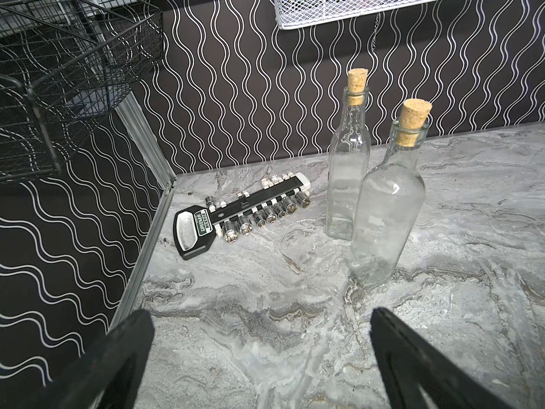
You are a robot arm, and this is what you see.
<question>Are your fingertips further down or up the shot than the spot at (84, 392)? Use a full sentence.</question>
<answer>The fingertips are further up in the shot.</answer>
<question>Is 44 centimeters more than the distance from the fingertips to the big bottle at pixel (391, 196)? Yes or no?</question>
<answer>Yes.</answer>
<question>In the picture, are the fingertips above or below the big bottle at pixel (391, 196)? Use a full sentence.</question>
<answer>In the picture, the fingertips are below the big bottle at pixel (391, 196).</answer>
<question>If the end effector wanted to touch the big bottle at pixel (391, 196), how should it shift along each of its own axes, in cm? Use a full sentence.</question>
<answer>The gripper should go 14.0 centimeters to the right, 2.8 centimeters down and 15.9 centimeters forward.</answer>
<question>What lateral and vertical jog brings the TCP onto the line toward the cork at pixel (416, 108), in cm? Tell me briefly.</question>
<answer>Shift 13.4 centimeters to the right and 6.0 centimeters up.</answer>
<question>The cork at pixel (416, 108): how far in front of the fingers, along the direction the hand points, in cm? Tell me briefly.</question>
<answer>14.6 centimeters along the approach axis.</answer>
